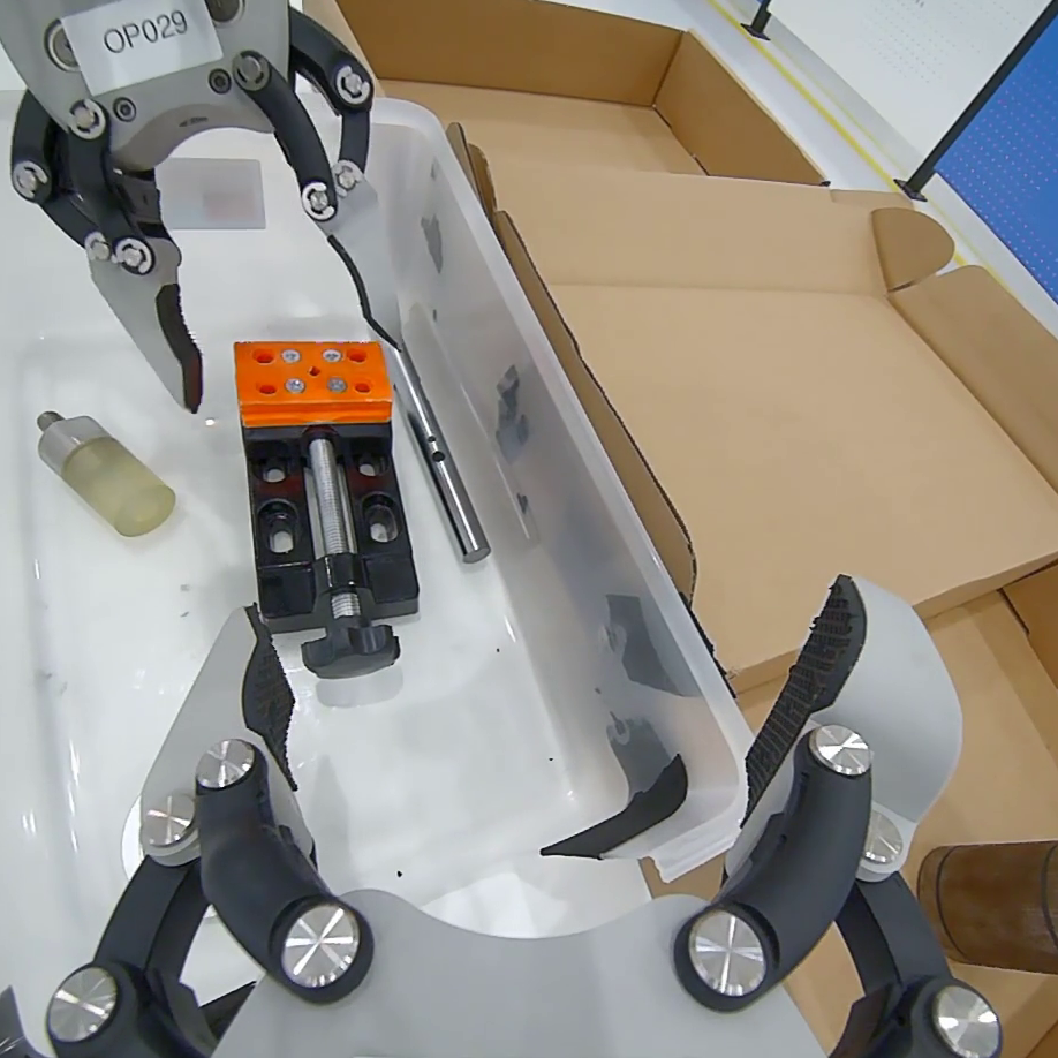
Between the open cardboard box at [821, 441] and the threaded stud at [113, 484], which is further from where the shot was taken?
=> The open cardboard box
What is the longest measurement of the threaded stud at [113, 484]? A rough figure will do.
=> 6 cm
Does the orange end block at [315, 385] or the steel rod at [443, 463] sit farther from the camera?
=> The steel rod
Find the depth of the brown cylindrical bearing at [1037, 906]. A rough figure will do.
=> 20 cm
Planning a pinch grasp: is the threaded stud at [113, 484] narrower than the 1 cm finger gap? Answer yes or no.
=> No
